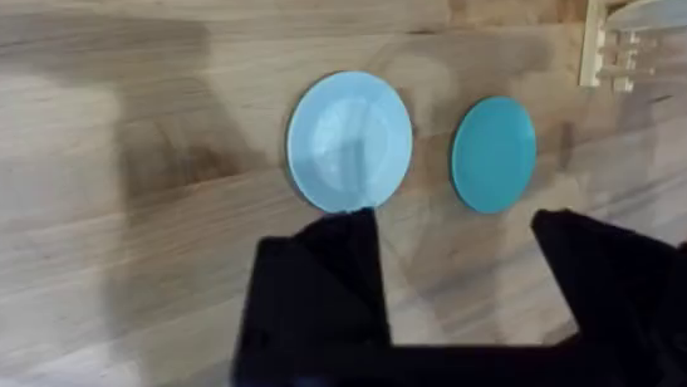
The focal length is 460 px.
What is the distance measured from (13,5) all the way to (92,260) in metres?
0.153

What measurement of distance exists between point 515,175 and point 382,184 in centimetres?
16.6

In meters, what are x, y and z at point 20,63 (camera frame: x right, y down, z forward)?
(-0.182, -0.073, 0.259)

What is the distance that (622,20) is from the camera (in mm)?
481

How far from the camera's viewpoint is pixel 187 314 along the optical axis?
0.330m

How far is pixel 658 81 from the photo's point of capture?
23.13 inches

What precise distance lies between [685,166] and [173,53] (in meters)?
0.707

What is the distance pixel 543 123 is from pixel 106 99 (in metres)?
0.416

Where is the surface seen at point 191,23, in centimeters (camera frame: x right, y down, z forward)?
(-10.0, -11.2, 30.0)

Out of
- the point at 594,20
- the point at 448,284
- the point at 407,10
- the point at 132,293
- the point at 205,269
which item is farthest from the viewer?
the point at 594,20

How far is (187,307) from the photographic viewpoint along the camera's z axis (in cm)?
32.9

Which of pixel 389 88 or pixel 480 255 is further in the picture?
pixel 480 255

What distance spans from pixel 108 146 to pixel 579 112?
0.479m

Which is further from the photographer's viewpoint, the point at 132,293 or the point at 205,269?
the point at 205,269

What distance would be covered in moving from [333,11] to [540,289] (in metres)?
0.392

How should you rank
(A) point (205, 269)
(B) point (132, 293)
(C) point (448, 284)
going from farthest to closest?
(C) point (448, 284)
(A) point (205, 269)
(B) point (132, 293)

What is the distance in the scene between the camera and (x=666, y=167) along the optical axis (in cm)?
63.0

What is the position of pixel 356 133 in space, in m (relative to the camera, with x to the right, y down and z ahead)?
(0.010, -0.048, 0.370)

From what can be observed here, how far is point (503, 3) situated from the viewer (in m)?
0.432

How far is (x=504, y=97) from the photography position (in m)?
0.442

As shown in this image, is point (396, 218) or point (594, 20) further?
point (594, 20)

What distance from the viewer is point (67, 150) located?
0.910 ft

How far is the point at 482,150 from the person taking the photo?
44.2 cm
